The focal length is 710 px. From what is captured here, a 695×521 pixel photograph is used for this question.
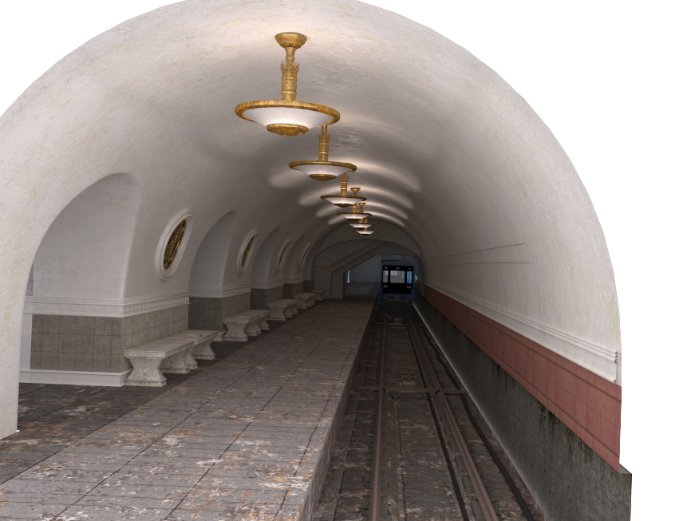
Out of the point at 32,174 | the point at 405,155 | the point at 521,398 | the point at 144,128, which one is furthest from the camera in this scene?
the point at 405,155

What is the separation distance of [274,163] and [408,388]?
6.02 m

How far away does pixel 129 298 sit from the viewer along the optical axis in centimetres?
1035

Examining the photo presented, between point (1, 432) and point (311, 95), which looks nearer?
point (1, 432)

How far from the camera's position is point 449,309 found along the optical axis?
20765 millimetres

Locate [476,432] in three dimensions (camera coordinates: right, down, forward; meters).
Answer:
(2.26, 3.01, 12.31)

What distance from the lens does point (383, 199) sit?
2245 centimetres

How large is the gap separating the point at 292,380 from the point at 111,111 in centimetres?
535

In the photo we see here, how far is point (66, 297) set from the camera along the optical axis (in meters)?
10.2

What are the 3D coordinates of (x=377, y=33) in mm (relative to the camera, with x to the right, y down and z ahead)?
(263, -2015, 6273)

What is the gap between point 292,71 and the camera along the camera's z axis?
6.76 metres

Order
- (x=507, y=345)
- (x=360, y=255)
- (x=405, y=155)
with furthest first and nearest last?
1. (x=360, y=255)
2. (x=405, y=155)
3. (x=507, y=345)

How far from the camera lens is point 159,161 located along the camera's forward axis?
927 centimetres

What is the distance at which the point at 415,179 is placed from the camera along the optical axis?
1443cm

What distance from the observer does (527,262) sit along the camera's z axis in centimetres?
877

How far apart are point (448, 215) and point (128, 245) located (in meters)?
7.15

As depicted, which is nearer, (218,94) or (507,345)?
(218,94)

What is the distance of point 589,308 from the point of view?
630 cm

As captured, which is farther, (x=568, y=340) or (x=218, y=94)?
(x=218, y=94)

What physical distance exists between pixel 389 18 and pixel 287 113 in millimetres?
1306

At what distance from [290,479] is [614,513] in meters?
2.73

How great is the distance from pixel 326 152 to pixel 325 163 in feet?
1.59

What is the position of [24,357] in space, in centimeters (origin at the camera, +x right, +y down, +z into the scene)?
(-457, 138, 1019)
